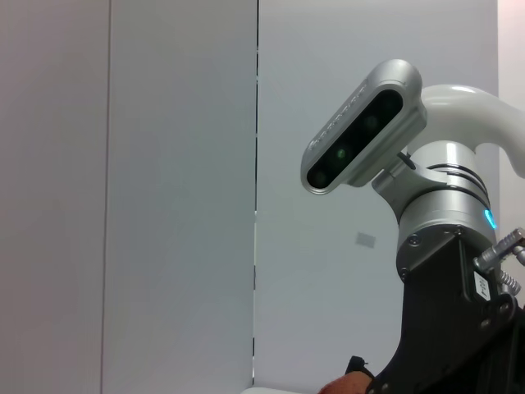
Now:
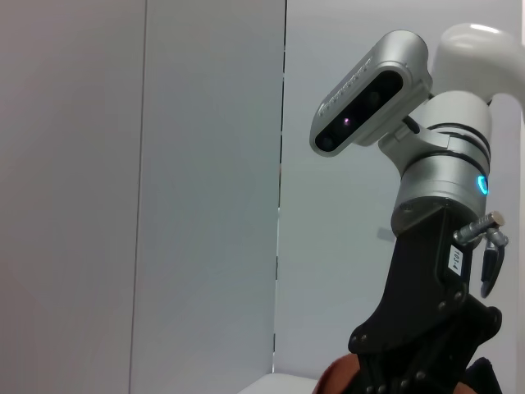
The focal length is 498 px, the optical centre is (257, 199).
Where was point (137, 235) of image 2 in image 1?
[105, 253]
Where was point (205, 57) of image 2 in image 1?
[174, 60]
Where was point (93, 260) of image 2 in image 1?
[56, 283]
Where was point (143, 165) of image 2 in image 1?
[111, 177]
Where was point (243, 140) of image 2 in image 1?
[217, 146]
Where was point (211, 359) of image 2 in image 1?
[189, 378]
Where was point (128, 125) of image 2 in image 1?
[92, 134]
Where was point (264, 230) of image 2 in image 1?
[241, 238]
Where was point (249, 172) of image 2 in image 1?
[224, 179]
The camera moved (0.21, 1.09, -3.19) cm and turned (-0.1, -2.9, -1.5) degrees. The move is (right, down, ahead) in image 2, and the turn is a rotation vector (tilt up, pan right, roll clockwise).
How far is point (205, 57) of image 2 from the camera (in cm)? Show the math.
Match in image 1: (174, 60)
Lens distortion: small
Corrected for the turn = (174, 60) rotated by (0.1, 2.9, 1.5) degrees = (203, 58)
Parallax in x = 203 - 205 = -2 px, too small to triangulate
Depth by eye ≈ 71.6 cm
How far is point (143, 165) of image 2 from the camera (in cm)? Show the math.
Match in image 1: (111, 177)
Lens distortion: small
Corrected for the turn = (111, 177) rotated by (0.1, 2.9, 1.5) degrees = (139, 173)
Parallax in y = 173 - 165 = 8 px, too small to triangulate
Depth by eye ≈ 60.4 cm
